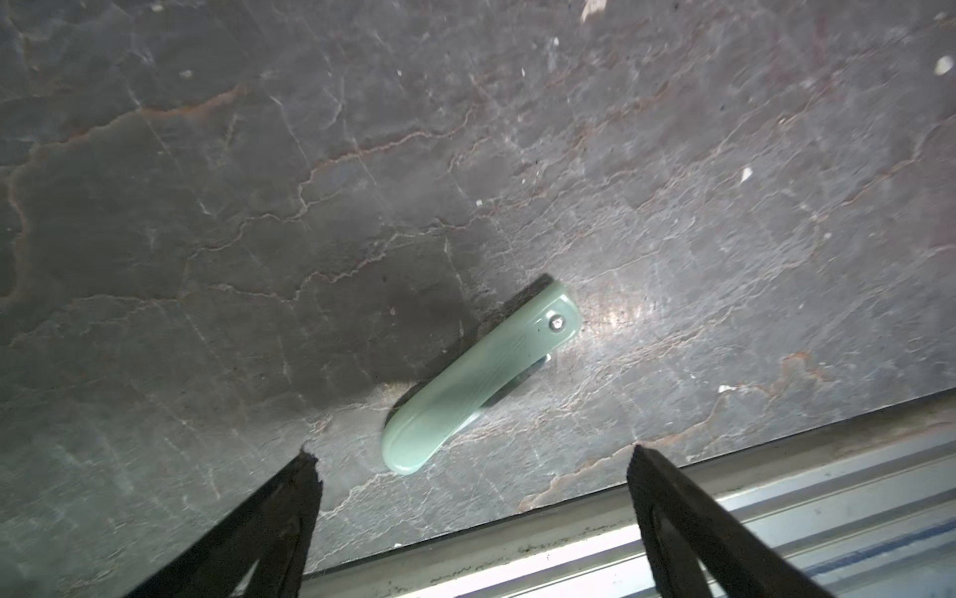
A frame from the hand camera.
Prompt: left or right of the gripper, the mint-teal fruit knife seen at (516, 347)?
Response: right

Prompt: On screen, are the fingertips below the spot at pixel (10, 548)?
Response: no

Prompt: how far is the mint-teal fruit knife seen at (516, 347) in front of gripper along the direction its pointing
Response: 4.6 cm

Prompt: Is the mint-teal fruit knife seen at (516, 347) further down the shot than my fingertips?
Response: no

